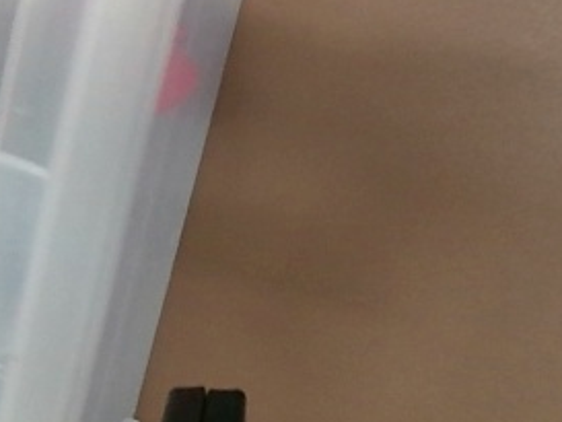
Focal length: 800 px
[request] In this image, is the surface at (464, 130) over 70 cm away from the camera? (yes/no)
[reply] no
[request] What depth does the camera see the surface at (451, 93) at? In cm, please. Just the number.
[reply] 27.5
[request] Checking: how far is the surface at (248, 68) from my camera right now? In cm, please. Just the number.
[reply] 29.0
[request] Depth estimate for the surface at (157, 293), please. In cm, please. Just the number.
[reply] 30.6
[request] Estimate depth: the surface at (254, 225). In cm, please. Just the number.
[reply] 30.1
[request] So how far away from us is the surface at (478, 231) in this picture? In cm, please. Just the number.
[reply] 28.2
